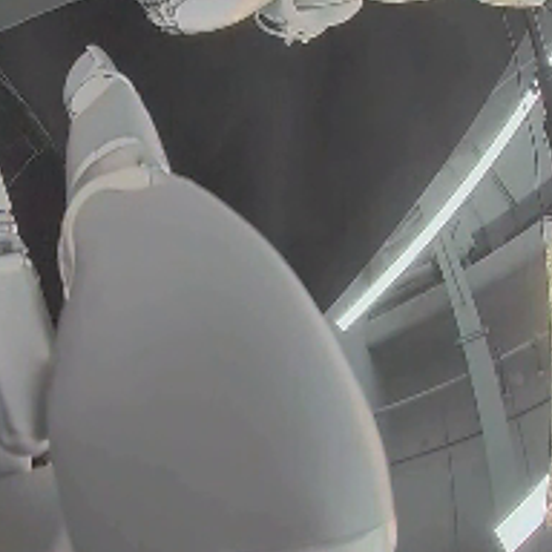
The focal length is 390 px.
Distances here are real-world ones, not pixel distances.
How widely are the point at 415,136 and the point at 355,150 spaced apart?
18.2 centimetres

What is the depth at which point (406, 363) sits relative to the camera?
2973mm

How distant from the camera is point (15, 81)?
75.4 centimetres

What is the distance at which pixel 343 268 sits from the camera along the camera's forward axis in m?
1.239

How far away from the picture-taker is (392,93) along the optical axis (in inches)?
39.41

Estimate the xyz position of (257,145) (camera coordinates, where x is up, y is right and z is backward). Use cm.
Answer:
(26.3, -3.9, -98.3)

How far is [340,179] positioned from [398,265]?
160.7cm

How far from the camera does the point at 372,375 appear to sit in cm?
311.0

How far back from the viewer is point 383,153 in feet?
3.561

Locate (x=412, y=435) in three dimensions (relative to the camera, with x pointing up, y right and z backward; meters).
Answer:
(-0.868, 1.007, -2.734)

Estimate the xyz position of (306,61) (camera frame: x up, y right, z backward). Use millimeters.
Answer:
(408, 97, -922)

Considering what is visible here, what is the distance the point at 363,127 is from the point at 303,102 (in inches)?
7.21

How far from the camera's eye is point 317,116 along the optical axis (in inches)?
39.19

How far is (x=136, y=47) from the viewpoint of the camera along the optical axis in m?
0.806

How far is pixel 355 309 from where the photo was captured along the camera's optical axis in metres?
2.711
